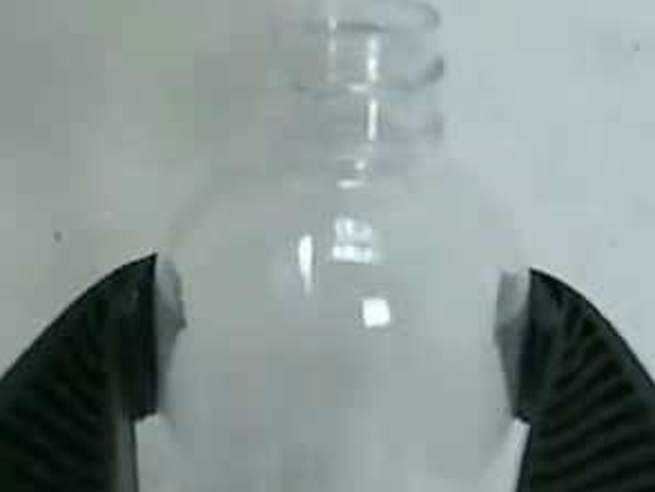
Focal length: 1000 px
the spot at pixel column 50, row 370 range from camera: 116 millimetres.
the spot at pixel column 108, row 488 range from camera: 103 millimetres.
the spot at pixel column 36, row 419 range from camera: 108 millimetres.
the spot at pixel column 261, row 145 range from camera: 149 millimetres.
